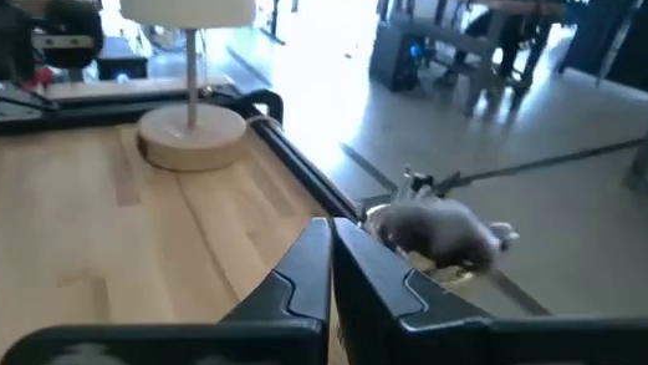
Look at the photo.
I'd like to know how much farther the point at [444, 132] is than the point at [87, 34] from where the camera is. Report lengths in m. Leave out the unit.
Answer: 2.51
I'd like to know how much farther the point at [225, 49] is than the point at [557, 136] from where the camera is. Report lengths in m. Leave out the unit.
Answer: 0.84
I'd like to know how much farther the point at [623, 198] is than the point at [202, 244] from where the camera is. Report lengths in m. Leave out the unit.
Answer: 1.99
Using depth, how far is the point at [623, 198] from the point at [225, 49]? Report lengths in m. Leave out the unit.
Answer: 3.38
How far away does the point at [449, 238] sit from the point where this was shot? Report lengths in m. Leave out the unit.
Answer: 0.22
